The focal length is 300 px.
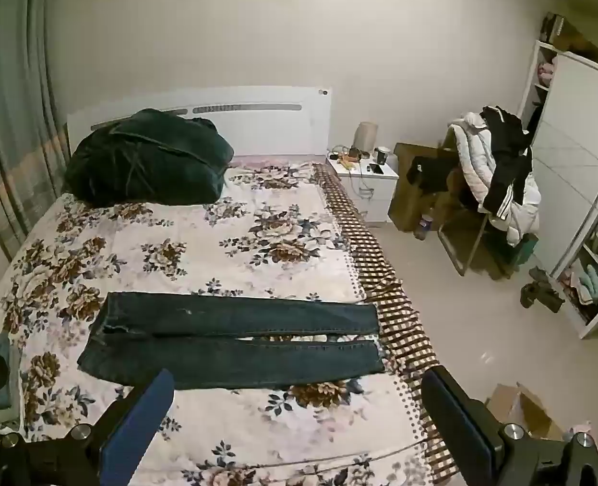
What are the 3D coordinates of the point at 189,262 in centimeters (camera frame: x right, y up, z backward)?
(-41.1, -6.6, -106.5)

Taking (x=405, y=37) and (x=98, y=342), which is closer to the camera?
(x=98, y=342)

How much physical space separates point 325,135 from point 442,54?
3.750 feet

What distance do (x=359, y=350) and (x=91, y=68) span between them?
219.5cm

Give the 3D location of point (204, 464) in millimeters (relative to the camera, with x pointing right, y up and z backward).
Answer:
(-231, -522, -537)

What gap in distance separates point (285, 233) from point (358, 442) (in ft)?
2.805

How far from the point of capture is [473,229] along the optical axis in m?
2.285

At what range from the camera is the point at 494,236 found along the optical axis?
2.133 m

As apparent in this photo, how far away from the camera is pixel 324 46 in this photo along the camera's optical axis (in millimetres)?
1612

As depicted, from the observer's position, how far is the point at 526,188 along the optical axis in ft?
4.866

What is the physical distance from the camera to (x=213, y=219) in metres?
1.289

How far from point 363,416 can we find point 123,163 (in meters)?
1.444

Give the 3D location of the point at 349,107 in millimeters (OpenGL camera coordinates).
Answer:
(346, 953, -1905)

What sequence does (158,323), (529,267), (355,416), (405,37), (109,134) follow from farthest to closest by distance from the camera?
1. (529,267)
2. (405,37)
3. (109,134)
4. (158,323)
5. (355,416)

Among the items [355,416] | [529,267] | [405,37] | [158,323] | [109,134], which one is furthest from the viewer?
[529,267]

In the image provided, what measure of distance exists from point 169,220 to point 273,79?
1128mm

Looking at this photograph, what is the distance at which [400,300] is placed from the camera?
98.6 cm

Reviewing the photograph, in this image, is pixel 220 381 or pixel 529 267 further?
pixel 529 267

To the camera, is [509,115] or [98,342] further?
[509,115]

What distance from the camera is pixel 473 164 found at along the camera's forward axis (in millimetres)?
1656

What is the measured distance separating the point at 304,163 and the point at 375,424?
1.548m

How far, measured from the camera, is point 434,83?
6.065ft

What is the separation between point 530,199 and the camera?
146.0 centimetres
